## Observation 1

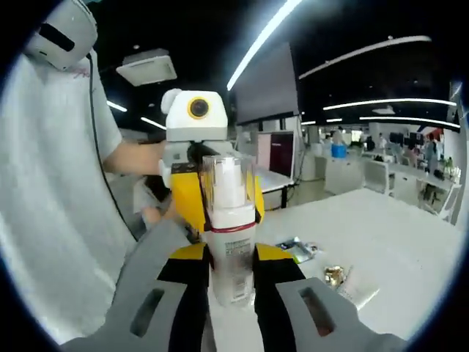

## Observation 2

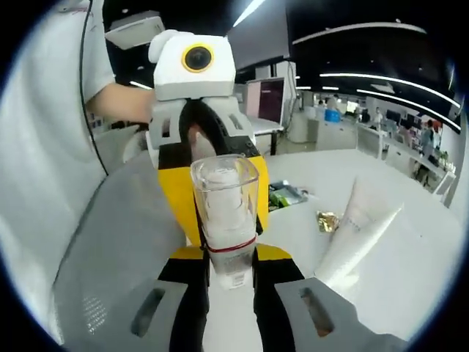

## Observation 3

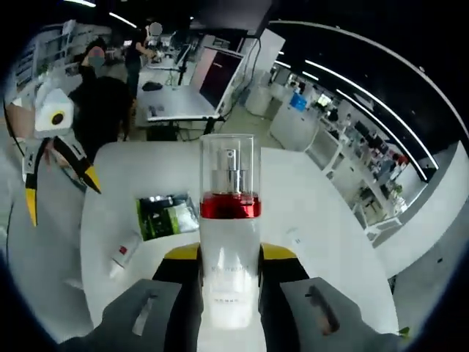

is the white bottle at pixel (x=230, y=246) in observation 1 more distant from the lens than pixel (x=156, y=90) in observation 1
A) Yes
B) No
B) No
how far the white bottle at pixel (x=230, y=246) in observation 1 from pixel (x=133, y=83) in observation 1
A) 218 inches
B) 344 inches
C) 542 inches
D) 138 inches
D) 138 inches
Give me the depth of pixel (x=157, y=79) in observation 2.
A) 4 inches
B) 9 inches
A) 4 inches
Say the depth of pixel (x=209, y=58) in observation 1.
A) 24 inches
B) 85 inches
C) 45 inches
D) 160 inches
B) 85 inches
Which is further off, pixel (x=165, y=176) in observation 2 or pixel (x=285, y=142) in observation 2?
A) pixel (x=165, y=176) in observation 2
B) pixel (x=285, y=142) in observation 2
B) pixel (x=285, y=142) in observation 2
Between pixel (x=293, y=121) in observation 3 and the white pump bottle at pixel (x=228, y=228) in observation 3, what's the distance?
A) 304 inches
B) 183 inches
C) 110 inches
C) 110 inches
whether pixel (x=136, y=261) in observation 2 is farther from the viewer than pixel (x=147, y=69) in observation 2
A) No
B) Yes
A) No
